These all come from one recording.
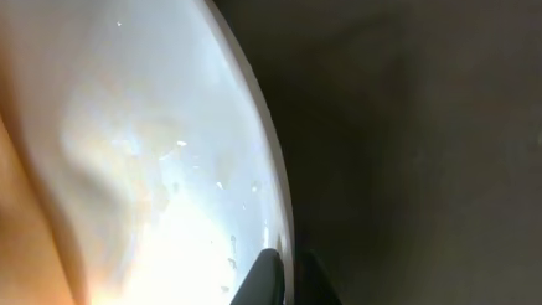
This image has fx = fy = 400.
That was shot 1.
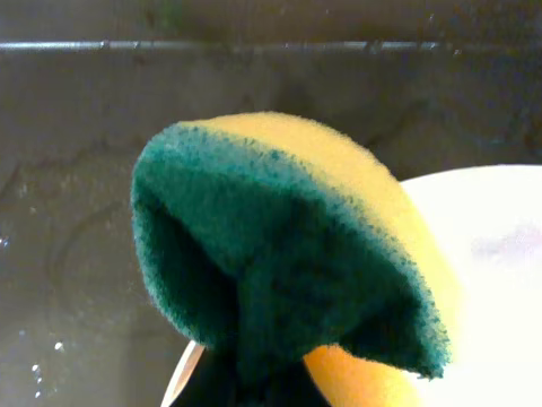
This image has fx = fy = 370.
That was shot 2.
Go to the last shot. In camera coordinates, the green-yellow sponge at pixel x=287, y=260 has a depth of 7.0 cm.
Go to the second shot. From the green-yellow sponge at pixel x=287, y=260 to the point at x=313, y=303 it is 1.0 cm.
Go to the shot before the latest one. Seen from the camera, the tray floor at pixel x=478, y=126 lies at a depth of 7.7 cm.
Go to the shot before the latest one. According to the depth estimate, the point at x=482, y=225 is 8.2 cm from the camera.
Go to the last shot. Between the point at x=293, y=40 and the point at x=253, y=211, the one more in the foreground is the point at x=253, y=211.
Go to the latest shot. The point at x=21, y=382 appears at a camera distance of 11.7 cm.
